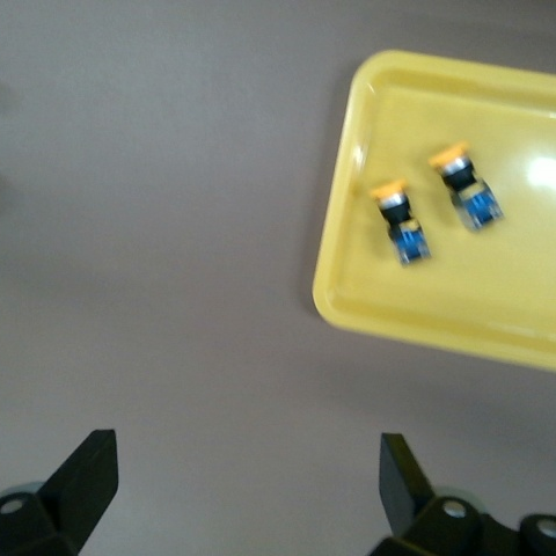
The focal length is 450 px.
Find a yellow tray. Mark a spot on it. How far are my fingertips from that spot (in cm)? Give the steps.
Where the fingertips would meet: at (252, 442), depth ≈ 16.4 cm
Yellow tray: at (546, 289), depth ≈ 45.3 cm
Ahead = object depth - fingertip depth = 45.3 - 16.4 = 28.9 cm
Right of the fingertips ≈ 27.9 cm
Down from the fingertips ≈ -5.0 cm
Total distance = √(ahead² + right² + down²) = √(28.9² + 27.9² + (-5.0)²) = 40.5 cm
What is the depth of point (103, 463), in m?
0.139
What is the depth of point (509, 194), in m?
0.440
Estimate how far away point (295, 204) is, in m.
0.470
